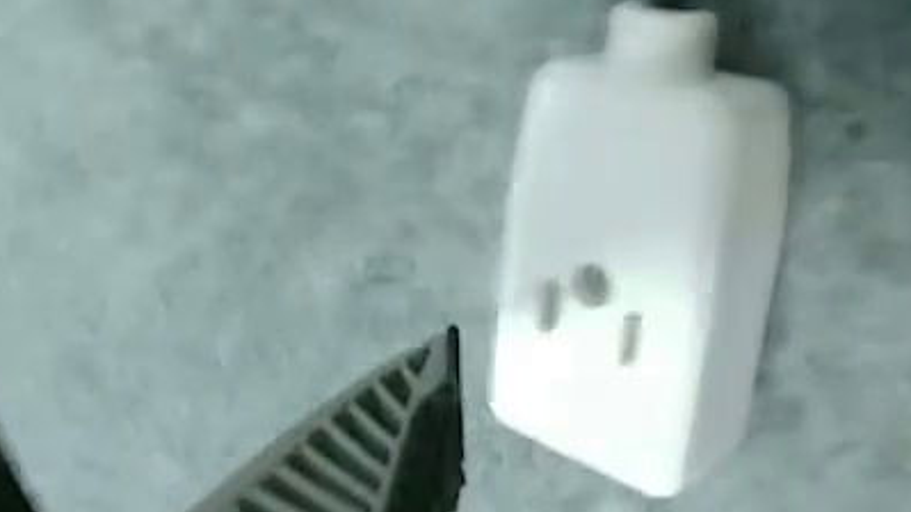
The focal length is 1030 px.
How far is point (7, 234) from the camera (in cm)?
28.8
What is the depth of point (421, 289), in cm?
18.3
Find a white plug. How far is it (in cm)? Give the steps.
Position in the image: (647, 200)
Opposite edges: (603, 473), (679, 13)
Apparent size = sqrt((679 - 603)**2 + (473 - 13)**2) = 466 px
Physical size ~ 6.2 cm
Depth = focal length * physical size / apparent size = 1030 * 6.2 / 466 = 13.7 cm
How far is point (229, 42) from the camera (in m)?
0.197
